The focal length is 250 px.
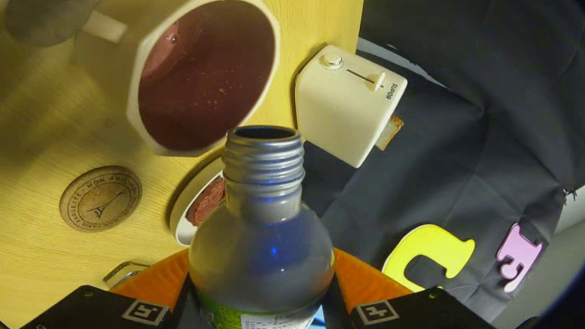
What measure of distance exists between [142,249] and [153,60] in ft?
1.007

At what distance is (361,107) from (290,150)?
0.934 feet

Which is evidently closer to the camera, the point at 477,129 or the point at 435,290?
the point at 435,290

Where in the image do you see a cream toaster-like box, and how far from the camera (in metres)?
(348,104), 0.339 metres

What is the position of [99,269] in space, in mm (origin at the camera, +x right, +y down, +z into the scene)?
(-257, 173, 230)

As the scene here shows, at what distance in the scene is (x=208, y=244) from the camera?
0.089 metres

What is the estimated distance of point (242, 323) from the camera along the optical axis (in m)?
0.086

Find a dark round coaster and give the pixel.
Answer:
(50,7)

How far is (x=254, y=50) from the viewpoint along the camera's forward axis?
0.366 ft

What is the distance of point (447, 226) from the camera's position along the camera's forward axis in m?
0.664

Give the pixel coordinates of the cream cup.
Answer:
[205,74]

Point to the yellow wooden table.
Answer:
(4, 120)

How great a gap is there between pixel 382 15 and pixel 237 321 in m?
0.970

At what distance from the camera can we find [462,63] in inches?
25.65

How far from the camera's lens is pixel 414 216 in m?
0.676

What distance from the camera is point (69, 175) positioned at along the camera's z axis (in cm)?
13.6

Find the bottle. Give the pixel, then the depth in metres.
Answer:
(261, 247), 0.084 metres

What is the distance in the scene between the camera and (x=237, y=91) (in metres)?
0.126

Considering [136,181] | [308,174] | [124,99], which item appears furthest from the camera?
[308,174]

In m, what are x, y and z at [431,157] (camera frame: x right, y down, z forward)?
(0.467, -0.019, 0.732)

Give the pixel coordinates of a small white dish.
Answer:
(196,208)

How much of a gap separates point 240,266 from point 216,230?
0.019 metres
